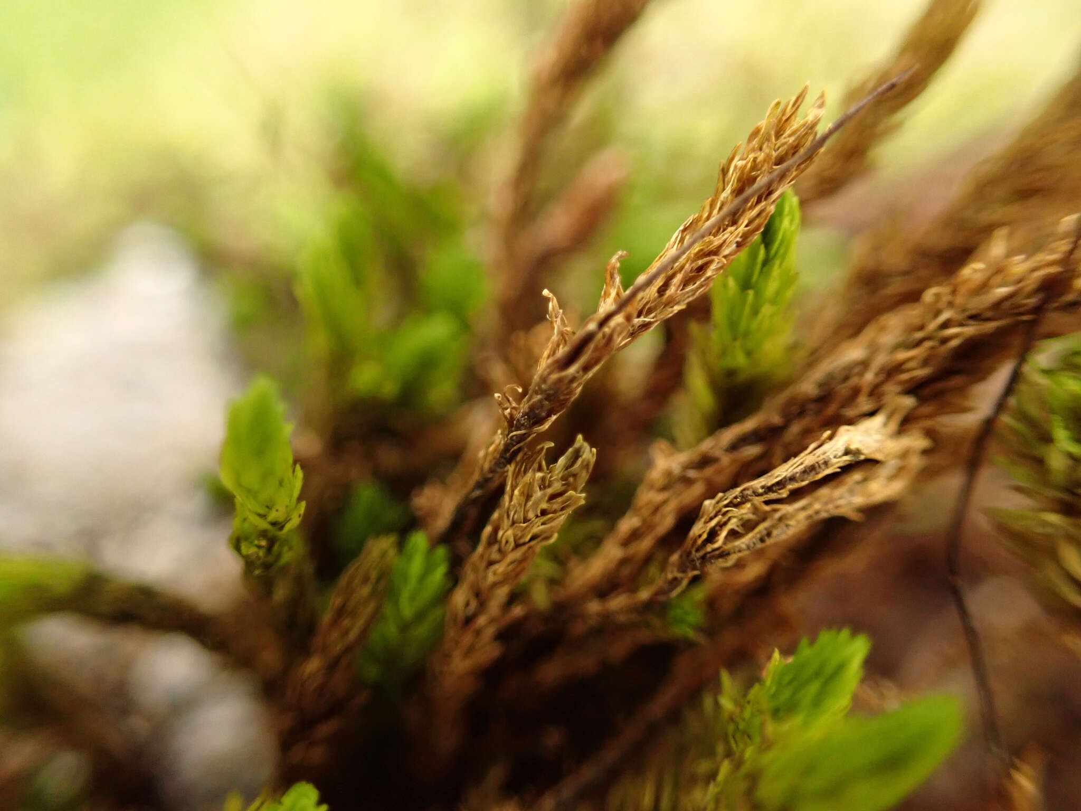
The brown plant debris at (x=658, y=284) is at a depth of 1.8 centimeters.
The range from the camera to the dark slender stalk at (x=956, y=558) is 2.3 centimeters.
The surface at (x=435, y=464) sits 3.2 centimeters from the camera.
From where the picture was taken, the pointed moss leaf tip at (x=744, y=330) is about 2.2 centimeters away.
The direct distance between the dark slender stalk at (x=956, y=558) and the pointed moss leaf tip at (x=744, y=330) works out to 1.0 centimeters.
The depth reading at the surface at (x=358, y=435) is 3.0 centimeters.
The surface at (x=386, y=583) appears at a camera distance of 2.3 centimeters.
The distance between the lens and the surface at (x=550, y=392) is 1.7 centimeters.
